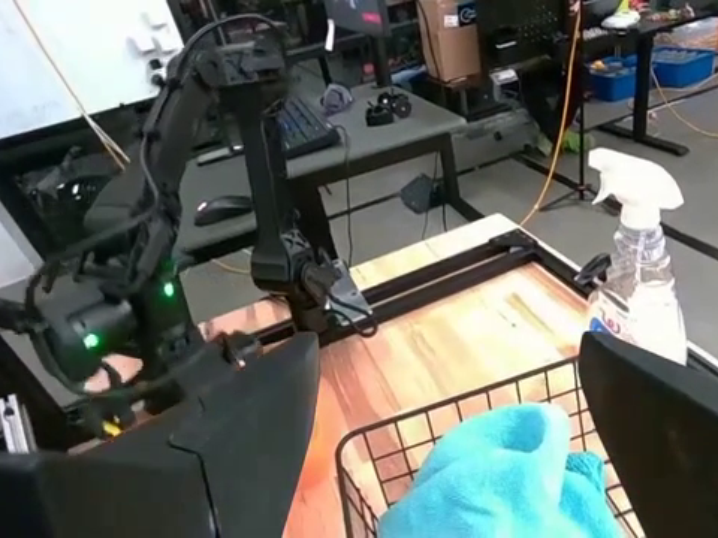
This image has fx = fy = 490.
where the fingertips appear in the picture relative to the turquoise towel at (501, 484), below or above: above
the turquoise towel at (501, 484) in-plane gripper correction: right by 2.2 inches, down by 8.7 inches
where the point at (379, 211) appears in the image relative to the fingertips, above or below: above
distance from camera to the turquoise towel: 14.2 inches
